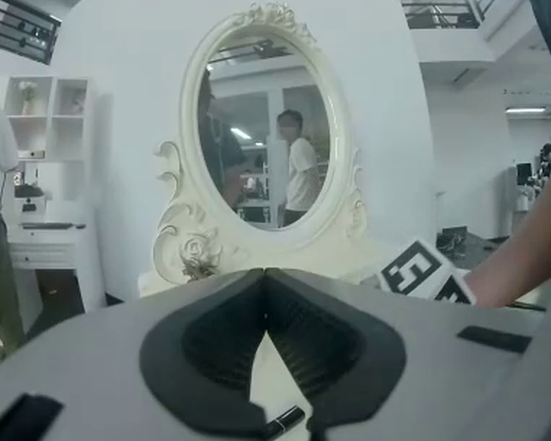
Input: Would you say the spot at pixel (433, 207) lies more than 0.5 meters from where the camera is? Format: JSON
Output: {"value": true}
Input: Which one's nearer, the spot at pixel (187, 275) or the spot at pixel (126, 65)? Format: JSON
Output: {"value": "spot at pixel (187, 275)"}
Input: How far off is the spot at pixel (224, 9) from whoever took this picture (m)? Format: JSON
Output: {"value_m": 0.963}
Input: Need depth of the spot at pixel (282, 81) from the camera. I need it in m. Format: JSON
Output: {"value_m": 0.658}
